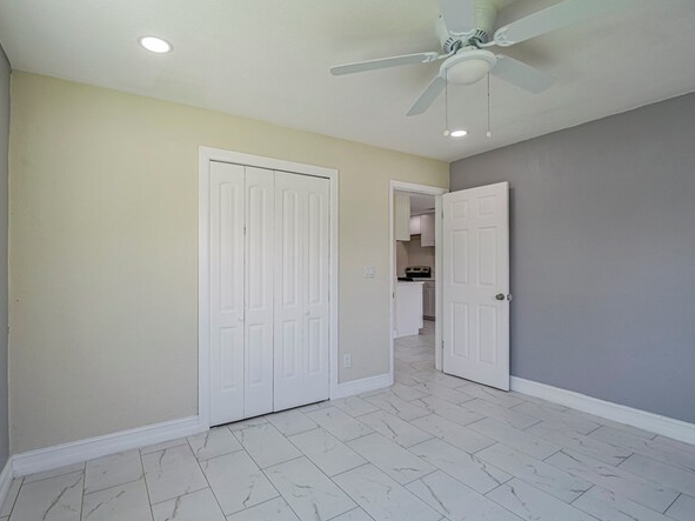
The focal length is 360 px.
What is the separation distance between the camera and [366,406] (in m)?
3.24

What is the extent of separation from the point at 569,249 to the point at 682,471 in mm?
1757

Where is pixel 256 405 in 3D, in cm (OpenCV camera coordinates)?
(-77, 123, 298)

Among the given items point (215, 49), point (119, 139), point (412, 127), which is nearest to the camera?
point (215, 49)

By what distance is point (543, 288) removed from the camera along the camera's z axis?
3457 mm

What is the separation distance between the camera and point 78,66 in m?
2.19

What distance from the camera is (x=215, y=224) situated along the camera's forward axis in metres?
2.82

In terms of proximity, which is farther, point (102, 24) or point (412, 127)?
point (412, 127)

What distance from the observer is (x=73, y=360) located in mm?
2314

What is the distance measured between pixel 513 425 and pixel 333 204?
8.04 ft

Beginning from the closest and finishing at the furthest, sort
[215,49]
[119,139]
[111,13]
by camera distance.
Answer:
1. [111,13]
2. [215,49]
3. [119,139]

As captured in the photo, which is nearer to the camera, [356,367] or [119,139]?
[119,139]

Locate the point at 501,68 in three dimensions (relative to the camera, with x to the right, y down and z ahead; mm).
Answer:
(782, -973, 1830)

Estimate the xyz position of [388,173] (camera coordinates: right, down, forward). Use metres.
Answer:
(0.44, -0.93, 3.84)

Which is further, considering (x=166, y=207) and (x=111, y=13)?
(x=166, y=207)

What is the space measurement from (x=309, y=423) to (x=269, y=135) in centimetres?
246

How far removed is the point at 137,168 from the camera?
8.32ft

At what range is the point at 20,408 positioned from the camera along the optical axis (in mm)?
2163

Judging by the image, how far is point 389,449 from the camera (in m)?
2.48

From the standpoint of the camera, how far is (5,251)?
2.09 meters

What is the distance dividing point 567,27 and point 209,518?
3.15 m

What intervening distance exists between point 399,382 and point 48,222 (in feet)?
11.0

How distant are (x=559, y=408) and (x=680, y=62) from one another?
8.95 feet
